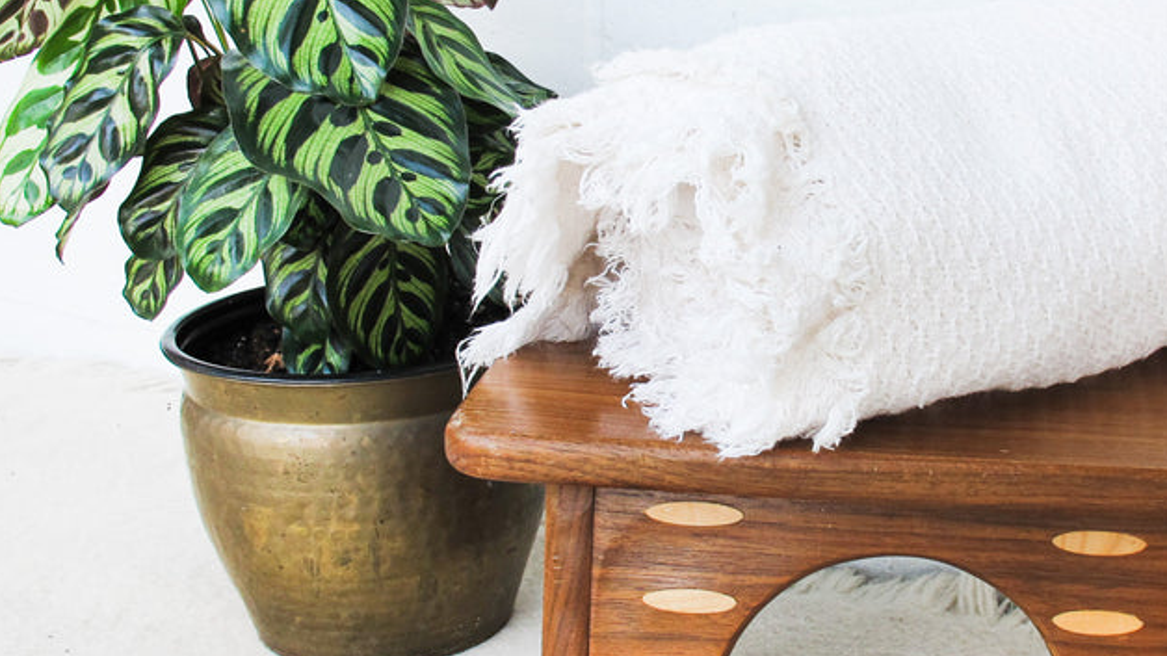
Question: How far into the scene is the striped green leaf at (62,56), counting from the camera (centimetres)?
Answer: 104.7 cm

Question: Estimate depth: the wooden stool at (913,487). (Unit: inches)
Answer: 33.5 in

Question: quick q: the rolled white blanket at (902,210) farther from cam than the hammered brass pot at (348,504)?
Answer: no

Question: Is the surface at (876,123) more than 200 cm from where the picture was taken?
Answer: no

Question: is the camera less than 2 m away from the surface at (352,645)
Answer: yes

